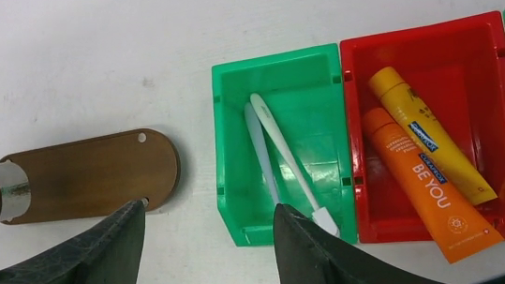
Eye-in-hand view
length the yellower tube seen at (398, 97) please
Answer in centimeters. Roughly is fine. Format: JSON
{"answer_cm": 15}

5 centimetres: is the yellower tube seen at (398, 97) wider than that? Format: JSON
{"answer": false}

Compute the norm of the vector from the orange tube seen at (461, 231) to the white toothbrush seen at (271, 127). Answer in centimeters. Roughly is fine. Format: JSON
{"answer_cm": 19}

